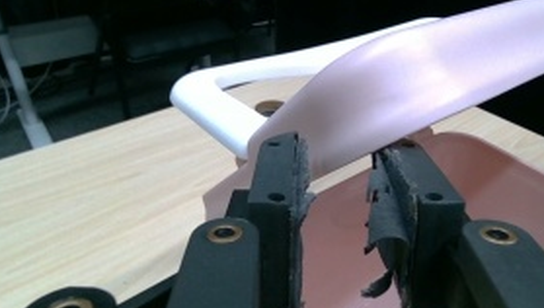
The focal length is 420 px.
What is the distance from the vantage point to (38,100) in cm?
188.3

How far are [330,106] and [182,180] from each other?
14.88 inches

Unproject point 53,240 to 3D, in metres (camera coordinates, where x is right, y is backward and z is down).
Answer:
(-0.195, -0.394, 0.078)

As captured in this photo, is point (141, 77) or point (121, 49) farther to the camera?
point (141, 77)

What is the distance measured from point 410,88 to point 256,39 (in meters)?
2.437

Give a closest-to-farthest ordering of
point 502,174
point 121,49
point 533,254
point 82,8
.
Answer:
point 533,254
point 502,174
point 121,49
point 82,8

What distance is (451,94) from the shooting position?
102mm

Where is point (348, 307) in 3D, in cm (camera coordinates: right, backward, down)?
(6.1, -33.4, 12.2)

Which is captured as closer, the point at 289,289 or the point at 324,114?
the point at 289,289

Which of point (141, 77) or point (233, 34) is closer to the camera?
point (233, 34)

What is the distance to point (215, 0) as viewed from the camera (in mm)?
1522

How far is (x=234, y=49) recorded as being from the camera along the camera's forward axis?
4.865ft

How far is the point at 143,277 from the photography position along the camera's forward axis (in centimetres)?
36.0

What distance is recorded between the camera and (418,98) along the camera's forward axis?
0.099 meters

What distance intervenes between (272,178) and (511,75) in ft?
0.266

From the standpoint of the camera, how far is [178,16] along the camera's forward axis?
1.422m

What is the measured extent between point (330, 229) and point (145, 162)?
279 millimetres

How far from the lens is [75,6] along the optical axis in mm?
1892

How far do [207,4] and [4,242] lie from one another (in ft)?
3.952

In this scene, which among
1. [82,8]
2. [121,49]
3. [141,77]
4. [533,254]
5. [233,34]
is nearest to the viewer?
[533,254]

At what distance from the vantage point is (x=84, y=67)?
202.1 cm

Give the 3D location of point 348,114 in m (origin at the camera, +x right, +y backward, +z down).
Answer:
(0.019, -0.104, -0.010)

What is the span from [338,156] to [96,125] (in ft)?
5.818
